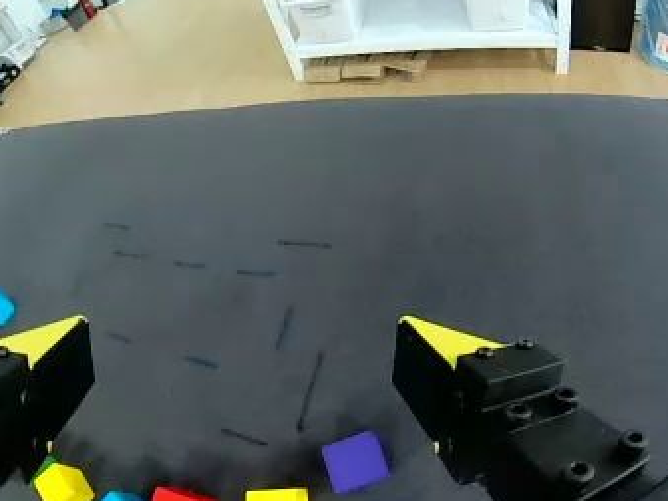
Q1. What's the depth to the point at [60, 181]? No need to be exact.
A1. 49 cm.

Q2. Does the point at [209, 92] fall at a range of less than 370 cm from the camera? Return a boolean.
A2. True

Q3. Judge whether the point at [269, 472] lies more than 60 cm away from the camera. Return a boolean.
A3. False

Q4. Depth-wise, which is further back, the point at [110, 48] or the point at [295, 319]?
A4. The point at [110, 48].

